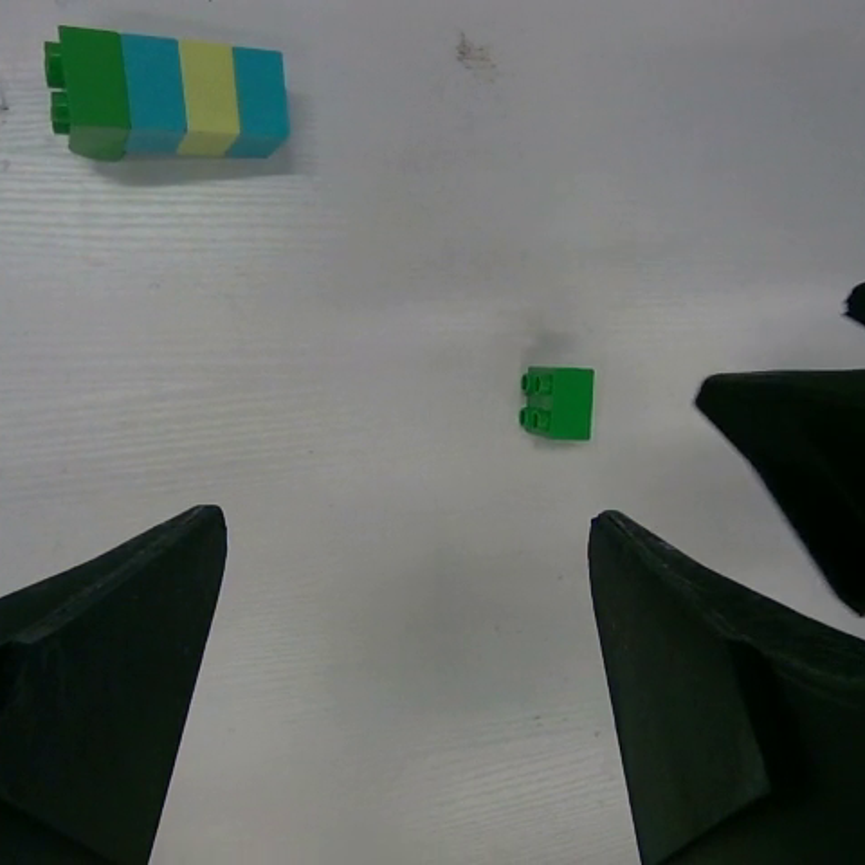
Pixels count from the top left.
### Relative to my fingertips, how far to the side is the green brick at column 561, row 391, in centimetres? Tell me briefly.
I'd say 6.2 cm to the right.

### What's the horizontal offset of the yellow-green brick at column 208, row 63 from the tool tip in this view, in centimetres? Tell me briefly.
About 7.4 cm to the left.

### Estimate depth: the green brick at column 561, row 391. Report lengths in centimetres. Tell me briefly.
Looks like 30.3 cm.

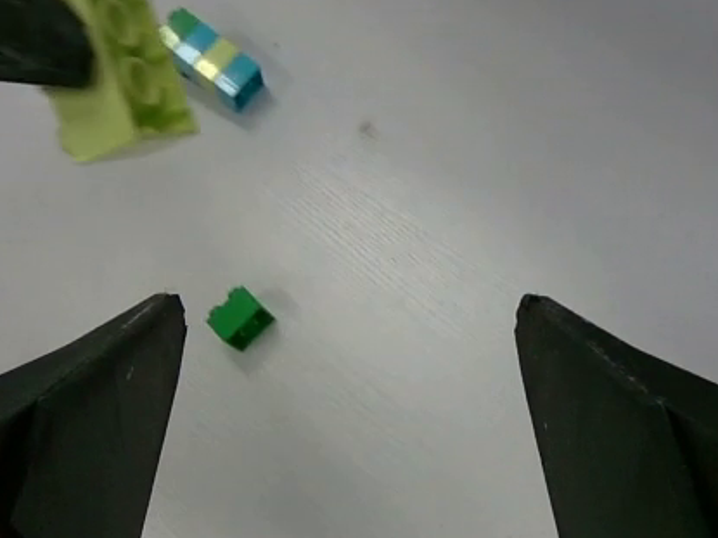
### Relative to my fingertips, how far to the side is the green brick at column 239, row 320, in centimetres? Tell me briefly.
I'd say 6.6 cm to the left.

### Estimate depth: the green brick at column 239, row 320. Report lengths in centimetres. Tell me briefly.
Looks like 41.1 cm.

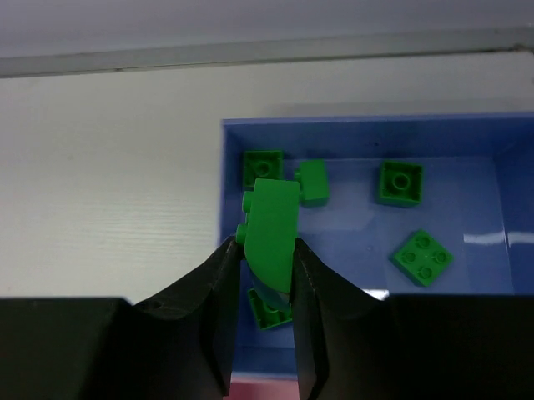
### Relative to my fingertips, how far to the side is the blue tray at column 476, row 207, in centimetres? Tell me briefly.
I'd say 17.5 cm to the right.

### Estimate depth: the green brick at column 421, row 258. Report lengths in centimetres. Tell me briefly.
Looks like 24.8 cm.

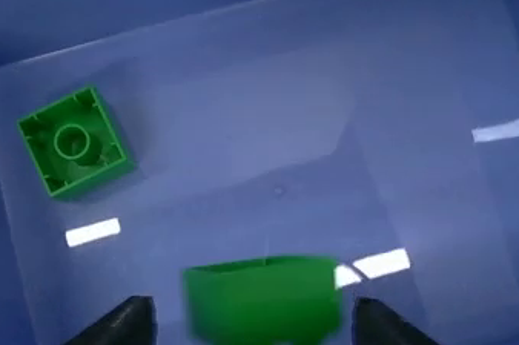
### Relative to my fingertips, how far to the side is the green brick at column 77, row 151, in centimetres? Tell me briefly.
I'd say 6.7 cm to the left.

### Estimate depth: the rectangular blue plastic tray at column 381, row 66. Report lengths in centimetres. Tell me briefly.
Looks like 24.2 cm.

